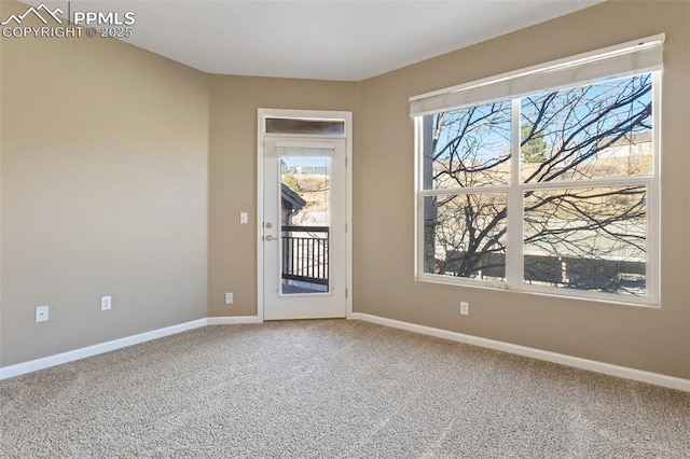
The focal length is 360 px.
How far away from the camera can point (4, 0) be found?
236cm

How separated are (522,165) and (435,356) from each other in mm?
1693

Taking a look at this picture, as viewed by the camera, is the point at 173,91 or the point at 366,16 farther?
the point at 173,91

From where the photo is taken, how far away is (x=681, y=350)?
2238 millimetres

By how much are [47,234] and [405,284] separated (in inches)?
116

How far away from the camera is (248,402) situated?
2074mm

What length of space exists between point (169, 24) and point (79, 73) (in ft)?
2.59

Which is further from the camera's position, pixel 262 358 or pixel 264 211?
pixel 264 211

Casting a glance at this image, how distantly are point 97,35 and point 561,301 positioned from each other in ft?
13.6

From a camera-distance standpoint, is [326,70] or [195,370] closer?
[195,370]

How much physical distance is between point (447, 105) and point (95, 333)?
3524 millimetres

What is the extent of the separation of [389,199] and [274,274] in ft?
4.71

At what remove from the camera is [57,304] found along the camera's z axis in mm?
2627

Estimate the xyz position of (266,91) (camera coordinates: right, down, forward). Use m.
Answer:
(-0.82, -1.44, 3.71)

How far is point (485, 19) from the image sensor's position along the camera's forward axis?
267 centimetres

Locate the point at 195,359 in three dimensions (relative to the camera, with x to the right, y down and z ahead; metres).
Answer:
(-1.14, 0.99, 2.72)

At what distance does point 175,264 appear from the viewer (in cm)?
338

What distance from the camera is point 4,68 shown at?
2346 millimetres

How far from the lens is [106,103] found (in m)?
2.88

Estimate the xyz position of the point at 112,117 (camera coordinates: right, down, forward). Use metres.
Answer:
(-1.91, -0.92, 2.92)

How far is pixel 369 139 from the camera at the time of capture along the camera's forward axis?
3.77m
